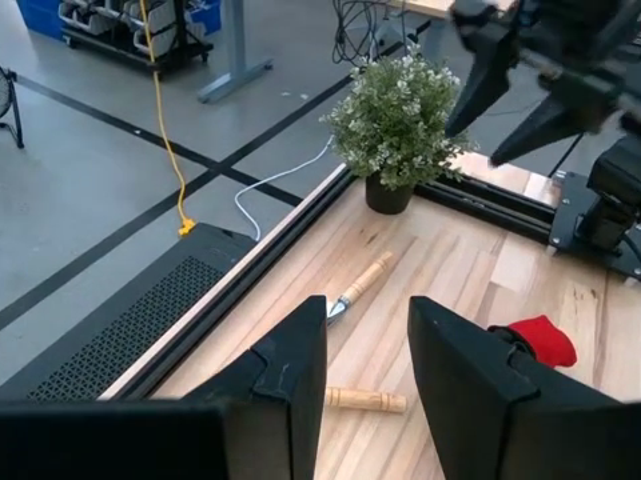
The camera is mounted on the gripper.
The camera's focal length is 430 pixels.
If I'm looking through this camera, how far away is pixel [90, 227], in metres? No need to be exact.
1.8m
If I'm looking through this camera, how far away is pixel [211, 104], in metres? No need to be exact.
2.6m
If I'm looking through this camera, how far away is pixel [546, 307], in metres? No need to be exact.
0.5m
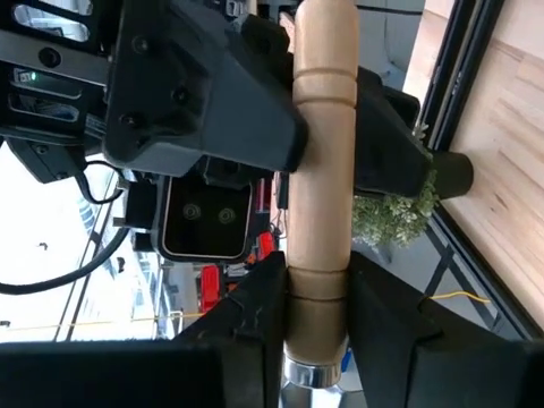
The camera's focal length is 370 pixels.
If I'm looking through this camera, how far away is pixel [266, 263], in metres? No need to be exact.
0.1m
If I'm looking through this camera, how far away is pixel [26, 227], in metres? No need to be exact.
3.5m
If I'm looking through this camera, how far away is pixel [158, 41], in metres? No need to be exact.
0.1m
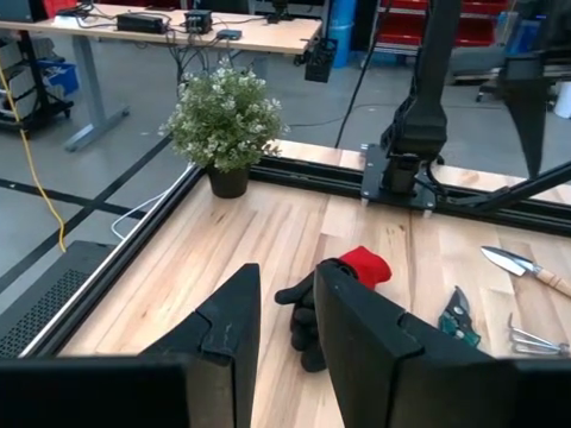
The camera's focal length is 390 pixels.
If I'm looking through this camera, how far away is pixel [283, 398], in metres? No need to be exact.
0.4m
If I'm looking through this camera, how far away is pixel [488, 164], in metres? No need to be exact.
2.7m
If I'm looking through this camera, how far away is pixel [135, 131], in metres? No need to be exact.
2.8m
